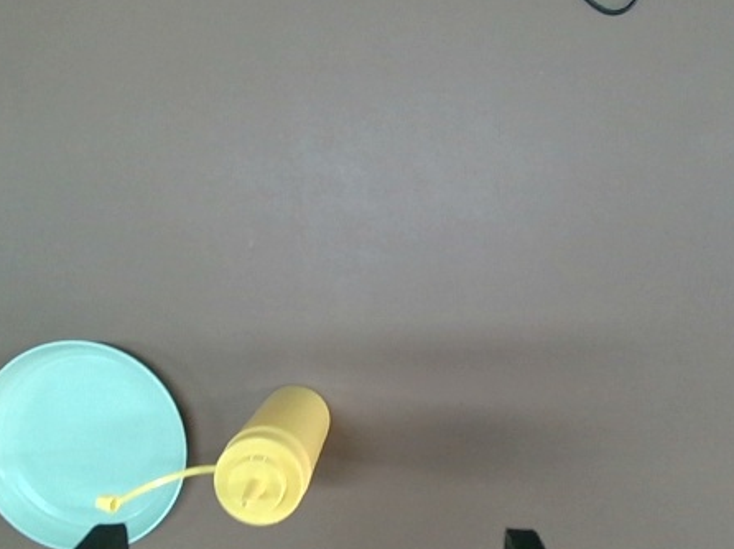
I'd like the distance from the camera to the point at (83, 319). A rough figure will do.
59 centimeters.
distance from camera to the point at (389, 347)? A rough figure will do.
58 centimeters.
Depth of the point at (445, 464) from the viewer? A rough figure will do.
58 centimeters.
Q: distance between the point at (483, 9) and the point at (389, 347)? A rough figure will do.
31 centimeters.
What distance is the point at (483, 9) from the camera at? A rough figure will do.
56 centimeters.
